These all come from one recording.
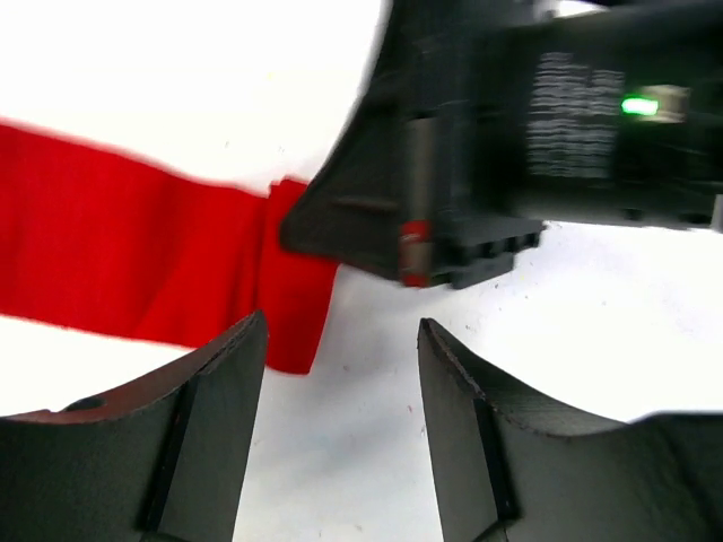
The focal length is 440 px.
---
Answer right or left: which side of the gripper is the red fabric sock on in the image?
left
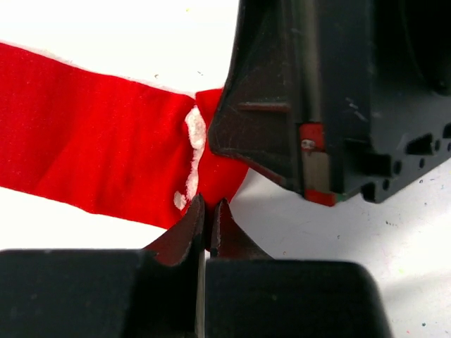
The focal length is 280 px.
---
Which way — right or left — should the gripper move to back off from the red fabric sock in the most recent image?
right
